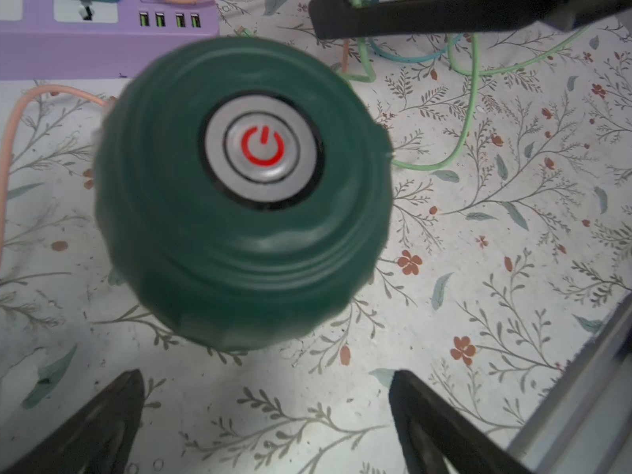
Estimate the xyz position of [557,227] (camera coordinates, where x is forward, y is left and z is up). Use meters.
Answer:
(0.256, -0.195, 0.007)

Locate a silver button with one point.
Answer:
(262, 148)

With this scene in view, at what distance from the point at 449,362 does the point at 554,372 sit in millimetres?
83

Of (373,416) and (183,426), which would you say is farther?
(373,416)

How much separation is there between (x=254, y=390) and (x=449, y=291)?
0.475ft

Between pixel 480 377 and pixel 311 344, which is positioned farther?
pixel 480 377

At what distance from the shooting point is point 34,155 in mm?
130

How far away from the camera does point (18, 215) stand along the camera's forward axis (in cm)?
12.0

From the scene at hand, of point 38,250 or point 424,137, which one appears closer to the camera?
point 38,250

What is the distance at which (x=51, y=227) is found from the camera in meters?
0.124

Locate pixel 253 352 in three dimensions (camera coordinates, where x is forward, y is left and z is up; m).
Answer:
(0.145, 0.036, -0.061)

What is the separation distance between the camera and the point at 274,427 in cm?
14.0

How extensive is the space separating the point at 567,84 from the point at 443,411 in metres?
0.376

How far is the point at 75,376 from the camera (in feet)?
0.372

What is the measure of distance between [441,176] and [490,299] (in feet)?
0.302

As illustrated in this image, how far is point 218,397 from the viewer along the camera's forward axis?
13.4cm

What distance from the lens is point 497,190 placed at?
0.245 meters

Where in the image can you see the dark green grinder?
[241, 246]

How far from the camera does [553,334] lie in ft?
0.729
